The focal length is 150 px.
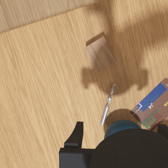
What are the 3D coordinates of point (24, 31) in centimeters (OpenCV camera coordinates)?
(-9.8, -8.6, 24.6)

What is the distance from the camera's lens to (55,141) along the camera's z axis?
0.276 metres

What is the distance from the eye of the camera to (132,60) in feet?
0.786

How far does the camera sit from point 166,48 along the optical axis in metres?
0.232

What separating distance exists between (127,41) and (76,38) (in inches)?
3.35

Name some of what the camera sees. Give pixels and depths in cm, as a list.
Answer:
- card (158,104): 24.8 cm
- block (100,54): 20.4 cm

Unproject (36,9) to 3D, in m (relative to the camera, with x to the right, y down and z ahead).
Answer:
(-0.282, -0.442, 0.875)

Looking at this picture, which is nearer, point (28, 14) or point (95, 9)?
point (95, 9)

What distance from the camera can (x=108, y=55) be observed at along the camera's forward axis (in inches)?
7.99

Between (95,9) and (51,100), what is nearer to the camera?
(95,9)

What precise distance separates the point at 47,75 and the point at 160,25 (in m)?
0.204

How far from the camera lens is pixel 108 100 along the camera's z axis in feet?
0.819

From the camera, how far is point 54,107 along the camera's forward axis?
0.265 metres

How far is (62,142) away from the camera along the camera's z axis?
0.275 m

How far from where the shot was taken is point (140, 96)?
0.248 metres

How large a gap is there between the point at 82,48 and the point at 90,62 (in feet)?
0.090

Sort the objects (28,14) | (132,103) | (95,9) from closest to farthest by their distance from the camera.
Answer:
(95,9)
(132,103)
(28,14)

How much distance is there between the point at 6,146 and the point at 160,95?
11.74 inches
